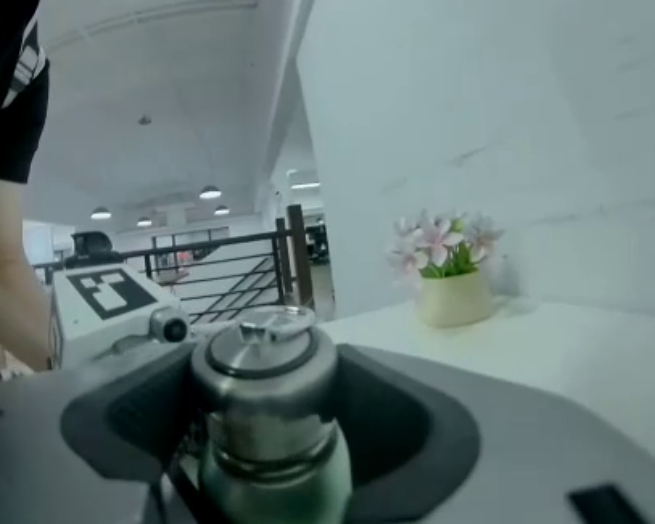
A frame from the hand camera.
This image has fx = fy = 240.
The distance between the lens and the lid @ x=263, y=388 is 85 mm.
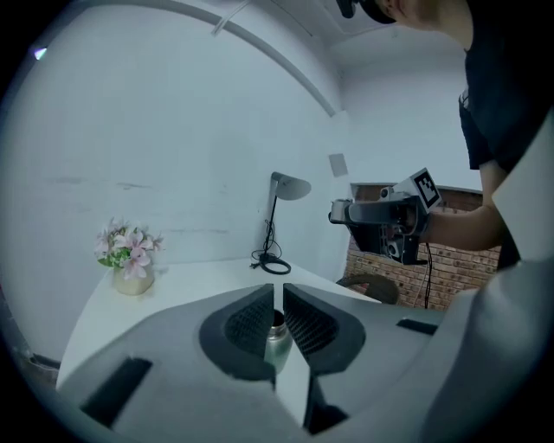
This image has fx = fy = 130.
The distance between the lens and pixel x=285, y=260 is 839 mm.
